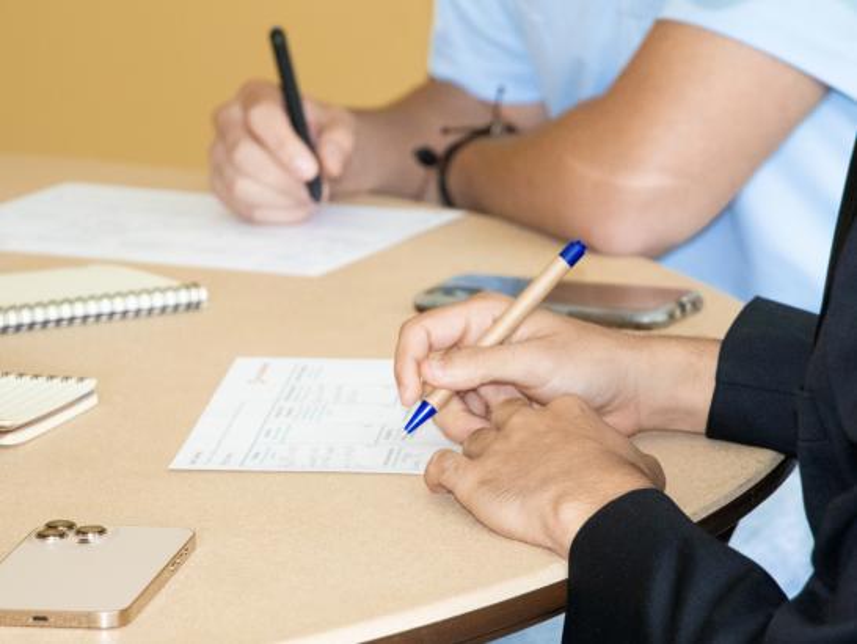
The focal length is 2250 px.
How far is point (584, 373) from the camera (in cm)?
113.2
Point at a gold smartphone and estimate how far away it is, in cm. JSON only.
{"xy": [578, 299], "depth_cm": 129.9}
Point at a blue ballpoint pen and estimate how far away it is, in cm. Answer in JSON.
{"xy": [506, 324], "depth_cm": 112.2}
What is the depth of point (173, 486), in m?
1.034
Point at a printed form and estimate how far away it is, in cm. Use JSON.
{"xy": [308, 421], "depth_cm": 110.8}
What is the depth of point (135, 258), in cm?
141.4
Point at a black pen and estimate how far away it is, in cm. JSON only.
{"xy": [294, 101], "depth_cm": 154.1}
